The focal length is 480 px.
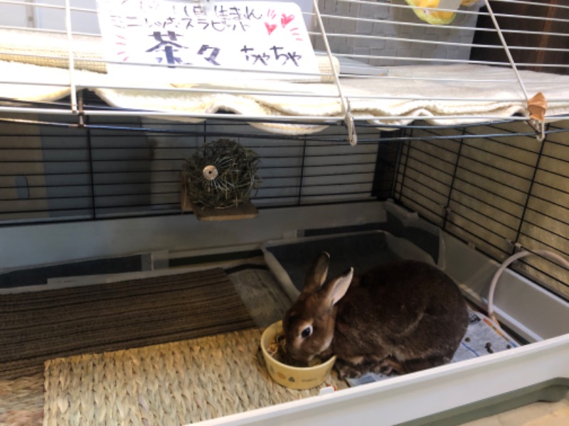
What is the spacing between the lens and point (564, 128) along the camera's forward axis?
4.22ft

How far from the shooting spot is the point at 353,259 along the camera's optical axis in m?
1.64

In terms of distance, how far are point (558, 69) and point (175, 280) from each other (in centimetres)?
137

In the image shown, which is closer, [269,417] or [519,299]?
[269,417]

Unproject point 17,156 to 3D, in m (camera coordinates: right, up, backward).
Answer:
(-0.83, 0.18, -1.50)

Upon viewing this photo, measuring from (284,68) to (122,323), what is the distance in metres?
0.81

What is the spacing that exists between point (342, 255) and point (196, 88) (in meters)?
1.00

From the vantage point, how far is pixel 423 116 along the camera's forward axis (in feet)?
2.89

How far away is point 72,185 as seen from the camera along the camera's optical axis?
1.59 meters

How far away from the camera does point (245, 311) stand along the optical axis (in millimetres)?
1349

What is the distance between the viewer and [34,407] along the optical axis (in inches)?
38.9

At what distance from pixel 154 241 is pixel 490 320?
41.3 inches

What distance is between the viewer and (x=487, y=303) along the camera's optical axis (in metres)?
1.42

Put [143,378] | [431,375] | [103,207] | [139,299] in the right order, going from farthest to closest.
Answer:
[103,207]
[139,299]
[143,378]
[431,375]

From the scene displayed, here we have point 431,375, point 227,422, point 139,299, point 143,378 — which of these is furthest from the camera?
point 139,299

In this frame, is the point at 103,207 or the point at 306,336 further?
the point at 103,207

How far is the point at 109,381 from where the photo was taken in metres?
1.07

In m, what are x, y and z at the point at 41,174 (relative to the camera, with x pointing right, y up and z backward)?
(-0.78, 0.12, -1.55)

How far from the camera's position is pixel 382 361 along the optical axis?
44.7 inches

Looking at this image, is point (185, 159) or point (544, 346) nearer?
point (544, 346)

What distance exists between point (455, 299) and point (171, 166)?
3.37 ft

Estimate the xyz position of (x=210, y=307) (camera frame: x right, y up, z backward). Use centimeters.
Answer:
(-21, -26, -135)

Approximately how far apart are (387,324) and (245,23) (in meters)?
0.70
